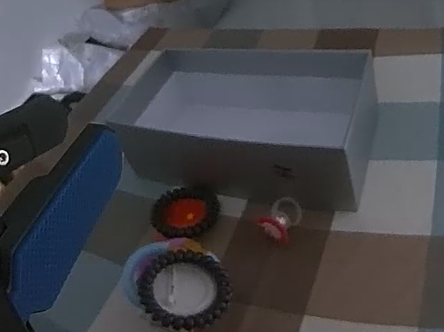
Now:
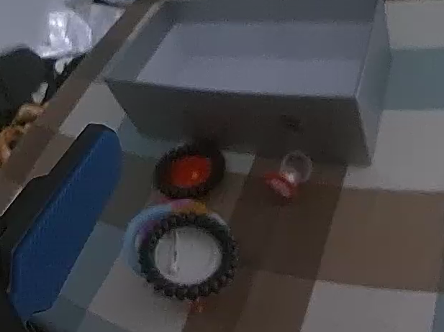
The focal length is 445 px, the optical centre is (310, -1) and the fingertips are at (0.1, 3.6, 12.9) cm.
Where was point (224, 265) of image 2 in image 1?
[218, 298]
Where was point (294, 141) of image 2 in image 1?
[285, 188]
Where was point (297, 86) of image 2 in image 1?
[288, 136]
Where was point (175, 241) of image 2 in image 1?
[172, 275]
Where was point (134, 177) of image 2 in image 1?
[132, 216]
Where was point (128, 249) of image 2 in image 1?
[126, 281]
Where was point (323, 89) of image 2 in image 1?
[313, 140]
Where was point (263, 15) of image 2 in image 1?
[258, 68]
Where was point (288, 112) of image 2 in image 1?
[280, 161]
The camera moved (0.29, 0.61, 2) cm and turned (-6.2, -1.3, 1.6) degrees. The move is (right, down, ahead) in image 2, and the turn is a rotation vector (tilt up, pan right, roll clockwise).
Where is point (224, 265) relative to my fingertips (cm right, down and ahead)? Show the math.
Match in image 1: (218, 298)
Lens distortion: too large to triangulate
Depth by eye ≈ 19.1 cm
Right of the camera ≈ -4.3 cm
Down from the camera ≈ 13.3 cm
From the fingertips = (right, down, depth) − fingertips = (-4.3, 13.3, 19.1) − (0.1, 3.6, 12.9) = (-4.4, 9.7, 6.2) cm
Between the fingers? no
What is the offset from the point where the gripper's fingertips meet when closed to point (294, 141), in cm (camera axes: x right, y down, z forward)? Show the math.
Match in image 1: (285, 188)
Lens distortion: too large to triangulate
Depth by eye ≈ 25.9 cm
Right of the camera ≈ -1.0 cm
Down from the camera ≈ 8.6 cm
From the fingertips = (right, down, depth) − fingertips = (-1.0, 8.6, 25.9) − (0.1, 3.6, 12.9) = (-1.1, 5.0, 13.0) cm
Between the fingers? no
